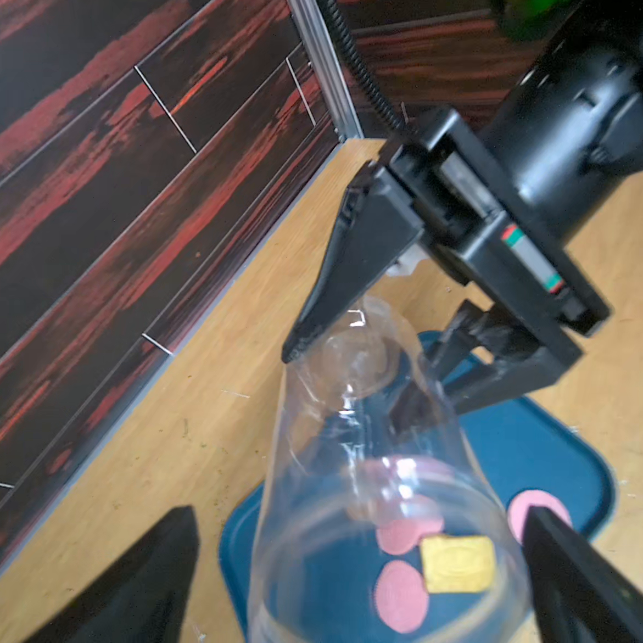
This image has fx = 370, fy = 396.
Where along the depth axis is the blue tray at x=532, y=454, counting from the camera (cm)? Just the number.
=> 30.8
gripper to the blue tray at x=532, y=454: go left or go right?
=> right
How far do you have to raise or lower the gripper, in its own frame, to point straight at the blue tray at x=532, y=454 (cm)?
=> down 14.6
